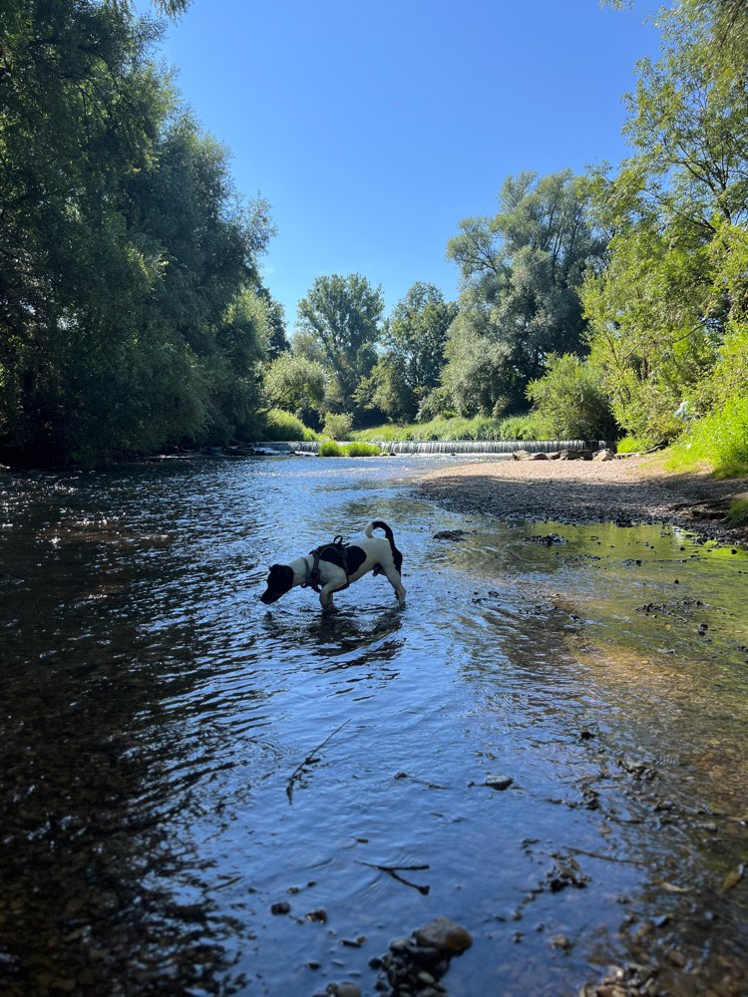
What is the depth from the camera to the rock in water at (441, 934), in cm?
245.5
